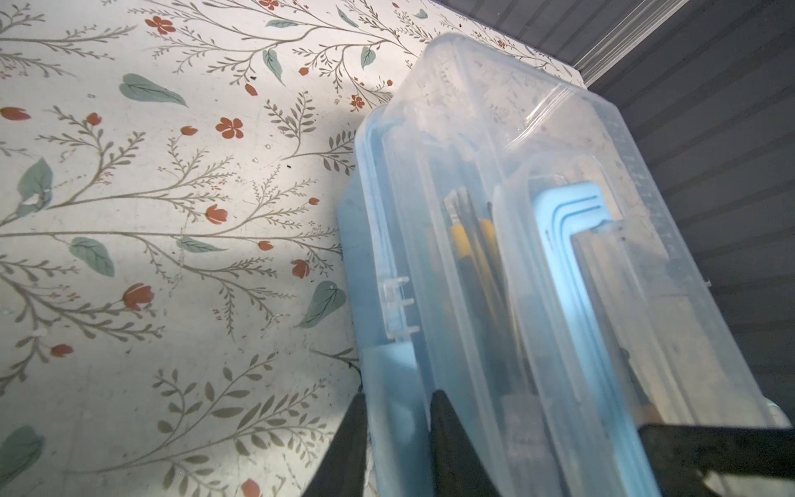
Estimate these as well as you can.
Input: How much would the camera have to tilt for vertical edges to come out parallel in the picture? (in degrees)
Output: 55 degrees.
